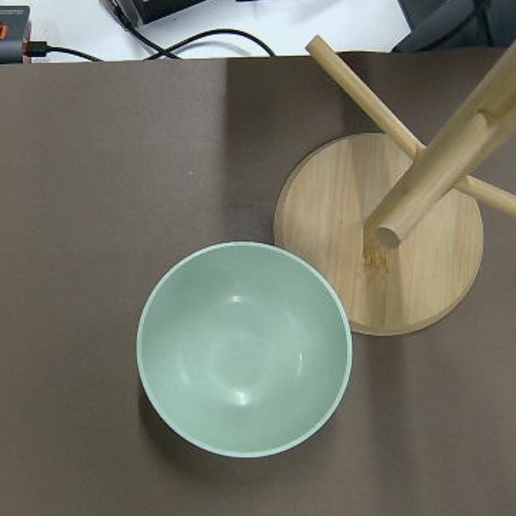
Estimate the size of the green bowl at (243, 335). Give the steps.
Physical size ≈ 13.4 cm
Opposite edges: (244, 243), (244, 456)
Apparent size = 456 - 243 = 213 px
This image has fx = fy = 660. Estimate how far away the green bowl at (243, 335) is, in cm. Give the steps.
Distance from the camera = focal length · physical size / apparent size = 660 · 13.4 / 213 = 41.5 cm
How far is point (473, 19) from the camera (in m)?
0.587
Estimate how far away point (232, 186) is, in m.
0.498
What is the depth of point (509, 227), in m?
0.489
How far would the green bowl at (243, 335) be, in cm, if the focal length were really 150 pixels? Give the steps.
Distance from the camera = focal length · physical size / apparent size = 150 · 13.4 / 213 = 9.4 cm
